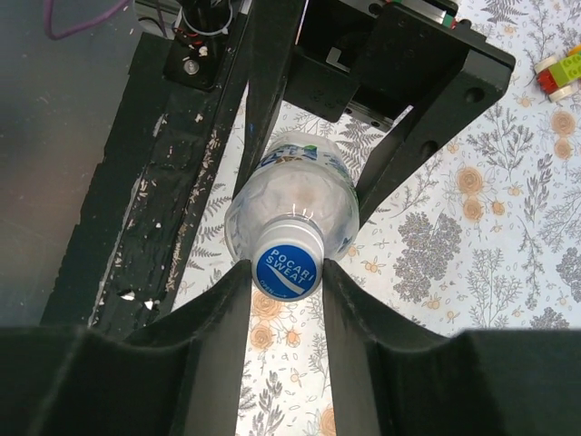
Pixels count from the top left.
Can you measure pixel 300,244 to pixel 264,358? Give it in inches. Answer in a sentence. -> The segment joining pixel 300,244 and pixel 264,358 has a length of 13.2 inches.
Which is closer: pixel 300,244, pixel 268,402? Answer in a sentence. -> Of pixel 300,244 and pixel 268,402, nearest the camera position is pixel 300,244.
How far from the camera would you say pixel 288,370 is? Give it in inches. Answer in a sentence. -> The camera sees pixel 288,370 at a depth of 17.2 inches.
